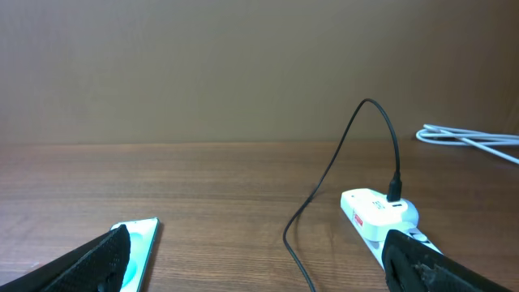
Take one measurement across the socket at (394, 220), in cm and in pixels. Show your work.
Actual span ≈ 7.2 cm
Edges: (364, 242), (415, 206)
Span in pixels = √((415 - 364)² + (242 - 206)²) = 62 px
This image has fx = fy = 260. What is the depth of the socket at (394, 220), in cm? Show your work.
Distance = focal length × actual span / span in pixels = 260 × 7.2 / 62 = 30.2 cm
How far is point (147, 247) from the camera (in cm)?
33.2
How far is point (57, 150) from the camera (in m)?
0.663
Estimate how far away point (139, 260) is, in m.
0.313
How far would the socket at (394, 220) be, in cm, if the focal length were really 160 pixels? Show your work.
Distance = focal length × actual span / span in pixels = 160 × 7.2 / 62 = 18.6 cm
